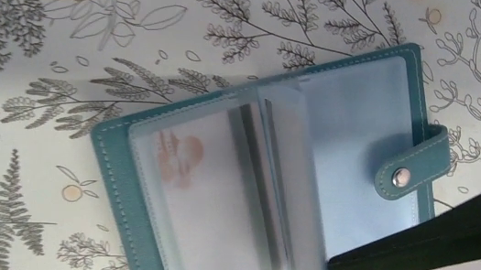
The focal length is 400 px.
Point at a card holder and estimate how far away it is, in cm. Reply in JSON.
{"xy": [253, 169], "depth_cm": 18.3}
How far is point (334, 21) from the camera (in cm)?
18.3
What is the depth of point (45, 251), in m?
0.182
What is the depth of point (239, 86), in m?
0.182
